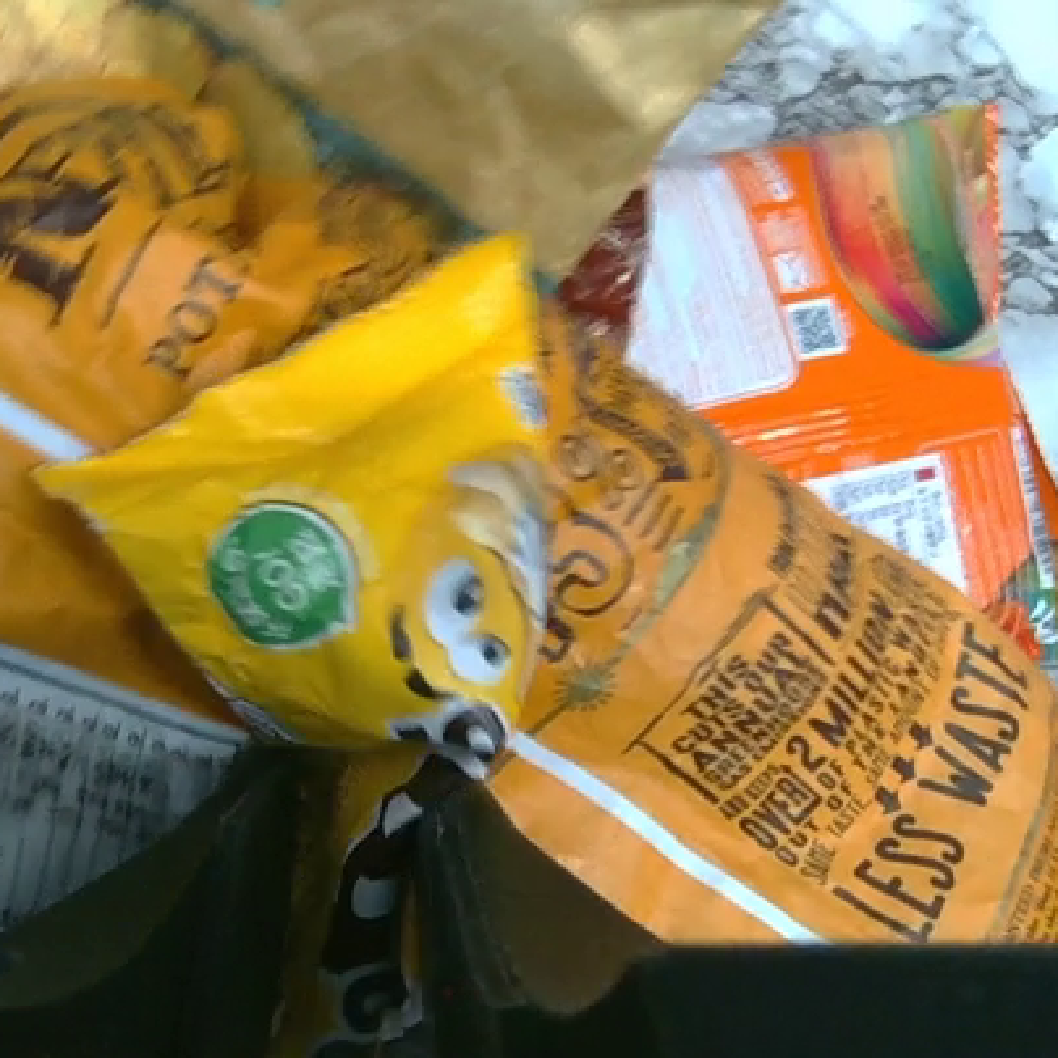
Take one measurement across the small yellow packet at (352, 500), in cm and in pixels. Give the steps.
Physical size ≈ 5.1 cm
Edge pixels: (279, 360), (487, 760)
Apparent size = √((487 − 279)² + (760 − 360)²) = 451 px
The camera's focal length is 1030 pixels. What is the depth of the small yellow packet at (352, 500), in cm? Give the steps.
Distance = focal length × physical size ÷ apparent size = 1030 × 5.1 ÷ 451 = 11.6 cm
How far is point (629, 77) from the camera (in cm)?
14.4
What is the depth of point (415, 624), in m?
0.11
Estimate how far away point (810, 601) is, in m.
0.16
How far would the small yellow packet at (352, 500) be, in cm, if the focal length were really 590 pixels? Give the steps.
Distance = focal length × physical size ÷ apparent size = 590 × 5.1 ÷ 451 = 6.7 cm
